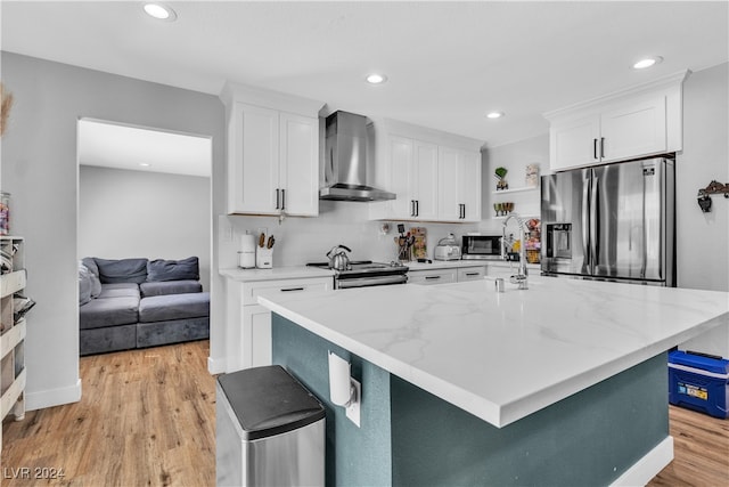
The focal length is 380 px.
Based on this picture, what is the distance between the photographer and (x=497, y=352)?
797mm

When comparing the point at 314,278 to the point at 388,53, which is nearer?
the point at 388,53

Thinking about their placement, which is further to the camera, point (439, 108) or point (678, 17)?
point (439, 108)

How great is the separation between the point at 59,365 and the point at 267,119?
2.36 metres

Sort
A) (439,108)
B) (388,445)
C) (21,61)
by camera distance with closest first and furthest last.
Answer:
(388,445)
(21,61)
(439,108)

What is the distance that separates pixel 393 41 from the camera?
2350 mm

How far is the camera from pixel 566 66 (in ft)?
8.76

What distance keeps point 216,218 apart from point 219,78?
112cm

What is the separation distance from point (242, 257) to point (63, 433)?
1.62 metres

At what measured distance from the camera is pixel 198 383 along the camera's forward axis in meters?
2.99

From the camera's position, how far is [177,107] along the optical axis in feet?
9.99

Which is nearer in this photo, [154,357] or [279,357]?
[279,357]

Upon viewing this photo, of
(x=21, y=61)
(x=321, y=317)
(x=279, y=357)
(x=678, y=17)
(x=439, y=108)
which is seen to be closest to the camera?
(x=321, y=317)

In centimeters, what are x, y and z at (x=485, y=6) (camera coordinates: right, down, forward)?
(64, -126, 200)

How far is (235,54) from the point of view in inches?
98.0

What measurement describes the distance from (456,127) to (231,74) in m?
2.38

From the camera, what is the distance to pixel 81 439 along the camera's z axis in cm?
215

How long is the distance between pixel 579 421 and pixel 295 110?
9.71ft

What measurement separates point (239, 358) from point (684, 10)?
3.62 metres

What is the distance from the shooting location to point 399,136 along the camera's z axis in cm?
397

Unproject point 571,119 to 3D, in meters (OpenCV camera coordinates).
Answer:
(1.90, -1.14, 3.45)

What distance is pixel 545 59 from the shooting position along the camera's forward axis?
2574 millimetres

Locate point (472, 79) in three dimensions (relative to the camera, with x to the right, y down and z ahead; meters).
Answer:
(0.83, -1.27, 2.90)
